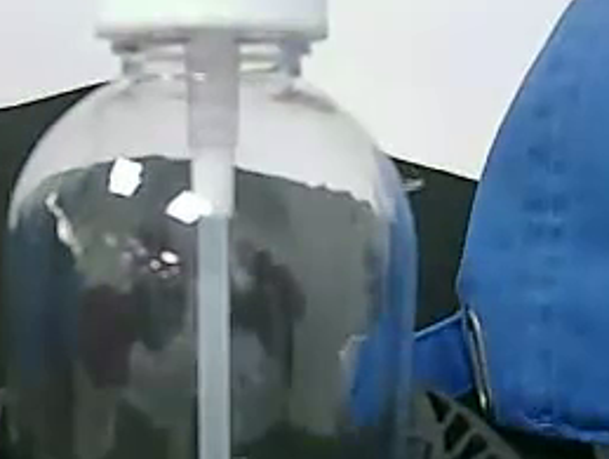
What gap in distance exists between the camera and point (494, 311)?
22.5 cm

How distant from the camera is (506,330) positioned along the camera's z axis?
0.222 m

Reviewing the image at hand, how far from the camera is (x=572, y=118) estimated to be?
0.701ft

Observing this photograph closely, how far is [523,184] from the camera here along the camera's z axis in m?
0.220

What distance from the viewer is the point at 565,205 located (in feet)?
0.702

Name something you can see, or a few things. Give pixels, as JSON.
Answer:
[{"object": "bottle", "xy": [210, 377]}]

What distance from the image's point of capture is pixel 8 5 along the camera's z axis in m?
0.655
